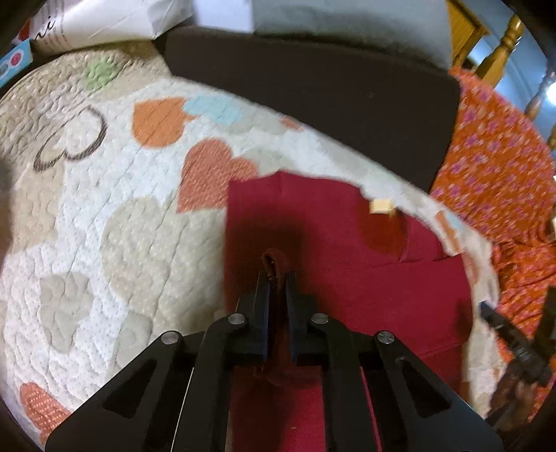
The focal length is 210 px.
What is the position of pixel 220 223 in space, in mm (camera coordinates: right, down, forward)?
(-49, -4, 191)

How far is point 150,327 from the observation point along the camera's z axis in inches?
5.05

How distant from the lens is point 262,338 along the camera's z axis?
71 millimetres

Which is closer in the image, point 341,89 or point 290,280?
point 290,280

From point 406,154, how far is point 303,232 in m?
0.32

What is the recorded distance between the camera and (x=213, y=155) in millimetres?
220

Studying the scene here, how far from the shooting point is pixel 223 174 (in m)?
0.21

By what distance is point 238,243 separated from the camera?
16.9cm

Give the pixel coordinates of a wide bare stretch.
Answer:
[87, 226]

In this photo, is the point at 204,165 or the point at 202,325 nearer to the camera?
the point at 202,325

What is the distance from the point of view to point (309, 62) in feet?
0.88

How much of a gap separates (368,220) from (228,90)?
311mm

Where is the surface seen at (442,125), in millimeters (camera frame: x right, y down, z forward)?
(313, -192, 275)

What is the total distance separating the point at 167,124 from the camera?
0.22 metres

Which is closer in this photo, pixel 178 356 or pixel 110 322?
pixel 178 356

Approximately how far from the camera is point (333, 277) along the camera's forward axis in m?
0.19

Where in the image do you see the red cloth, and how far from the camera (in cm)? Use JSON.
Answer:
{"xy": [348, 278], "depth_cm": 19.5}

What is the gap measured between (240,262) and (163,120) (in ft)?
0.67

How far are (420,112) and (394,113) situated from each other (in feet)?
0.17
